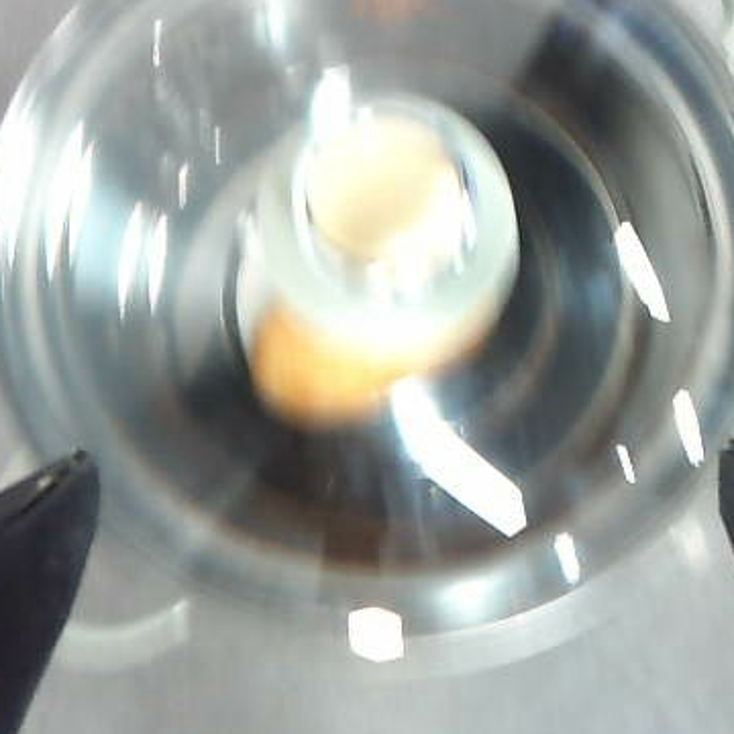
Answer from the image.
In the direction the fingers point, how far is the orange-brown potato near (317, 378) ahead of the jaws? [centimeters]

16.0 cm

The lid near (111, 208) — left of the gripper or not? Yes or no?

Yes

hand lined up w/ the knob near (378, 237) to within 2.1 cm? Yes or no?

Yes

What depth would a depth sensor at the camera report for the lid near (111, 208)? [centimeters]

31.4 cm

